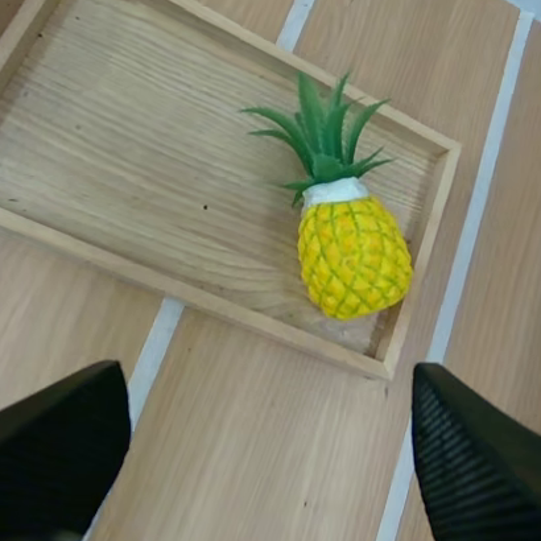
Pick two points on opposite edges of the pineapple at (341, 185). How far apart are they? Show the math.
Physical span ≈ 12.6 cm
Edges: (301, 72), (385, 306)
Apparent span = √((385 − 301)² + (306 − 72)²) = 249 px
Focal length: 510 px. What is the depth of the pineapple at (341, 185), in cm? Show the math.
Distance from the camera = focal length × physical span ÷ apparent span = 510 × 12.6 ÷ 249 = 25.8 cm
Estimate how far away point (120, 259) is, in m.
0.257
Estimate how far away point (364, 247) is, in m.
0.256
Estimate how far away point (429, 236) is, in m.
0.317
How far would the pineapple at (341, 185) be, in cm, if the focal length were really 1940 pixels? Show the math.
Distance from the camera = focal length × physical span ÷ apparent span = 1940 × 12.6 ÷ 249 = 98.2 cm
